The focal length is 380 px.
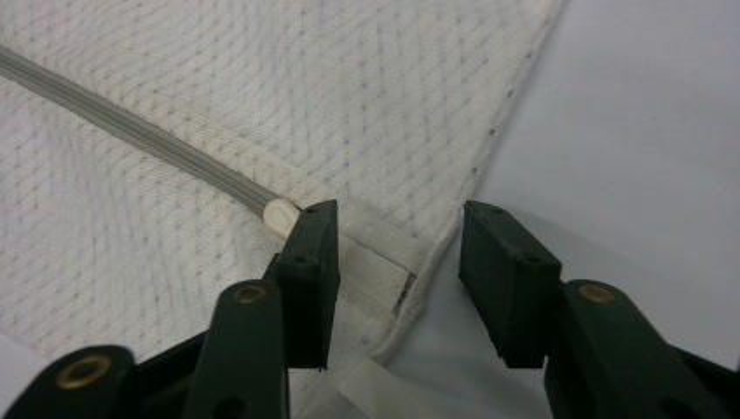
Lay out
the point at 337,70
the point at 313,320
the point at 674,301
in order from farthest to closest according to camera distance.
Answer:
1. the point at 337,70
2. the point at 674,301
3. the point at 313,320

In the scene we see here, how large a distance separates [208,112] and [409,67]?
0.247 ft

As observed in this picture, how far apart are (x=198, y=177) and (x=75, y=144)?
53 millimetres

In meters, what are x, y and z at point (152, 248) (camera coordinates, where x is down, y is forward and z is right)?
(0.014, 0.133, -0.076)

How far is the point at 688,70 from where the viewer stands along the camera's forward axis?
0.115m

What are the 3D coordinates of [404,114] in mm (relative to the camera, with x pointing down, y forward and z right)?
(-32, 128, 12)

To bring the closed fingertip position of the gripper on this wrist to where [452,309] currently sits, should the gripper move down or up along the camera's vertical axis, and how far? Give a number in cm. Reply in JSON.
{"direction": "down", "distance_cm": 2.4}

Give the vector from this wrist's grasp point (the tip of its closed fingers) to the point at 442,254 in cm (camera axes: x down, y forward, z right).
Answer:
(0.8, 0.7, 1.4)

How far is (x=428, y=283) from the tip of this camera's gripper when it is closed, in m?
0.020

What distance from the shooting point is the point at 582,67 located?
4.73 inches

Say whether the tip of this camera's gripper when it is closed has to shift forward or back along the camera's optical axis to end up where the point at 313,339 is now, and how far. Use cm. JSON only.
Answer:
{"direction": "back", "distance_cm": 4.0}

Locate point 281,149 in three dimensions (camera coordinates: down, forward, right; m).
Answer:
(-0.021, 0.134, -0.031)

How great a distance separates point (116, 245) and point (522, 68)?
0.154m

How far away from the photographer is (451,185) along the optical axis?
122mm

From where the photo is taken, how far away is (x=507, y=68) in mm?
123

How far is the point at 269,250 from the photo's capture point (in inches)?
4.40

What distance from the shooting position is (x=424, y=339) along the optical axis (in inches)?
4.53

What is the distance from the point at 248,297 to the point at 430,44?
10.3cm

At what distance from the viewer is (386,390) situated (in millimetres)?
113

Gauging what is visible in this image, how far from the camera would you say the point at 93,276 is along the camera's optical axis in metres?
0.137

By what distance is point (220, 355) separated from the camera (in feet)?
0.182

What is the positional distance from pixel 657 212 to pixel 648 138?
0.89 inches

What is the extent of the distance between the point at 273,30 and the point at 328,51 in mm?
24

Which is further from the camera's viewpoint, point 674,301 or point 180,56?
point 180,56

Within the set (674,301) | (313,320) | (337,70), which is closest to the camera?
(313,320)

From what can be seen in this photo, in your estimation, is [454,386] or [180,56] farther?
[180,56]
